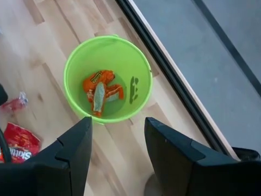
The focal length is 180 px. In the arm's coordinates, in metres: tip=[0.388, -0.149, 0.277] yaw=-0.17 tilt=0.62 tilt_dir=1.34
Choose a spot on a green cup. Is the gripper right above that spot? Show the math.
Green cup: at (107, 79)
Where the gripper would land: (104, 139)
Error right in the picture: about 0.003 m
Error up in the picture: about 0.127 m
Picture right, in the arm's axes = (cos(yaw), sin(yaw)) = (cos(-0.17), sin(-0.17)) = (0.986, -0.169)
Picture up, in the arm's axes = (-sin(yaw), cos(yaw)) = (0.169, 0.986)
Move = error right * picture right + error up * picture up = 0.003 * (0.986, -0.169) + 0.127 * (0.169, 0.986) = (0.024, 0.125) m
Goal = tip + move = (0.388, -0.149) + (0.024, 0.125) = (0.412, -0.024) m
Length of the move = sqrt(0.024^2 + 0.125^2) = 0.127 m
Lined up (within 0.02 m)? 0.127 >= 0.02, so no
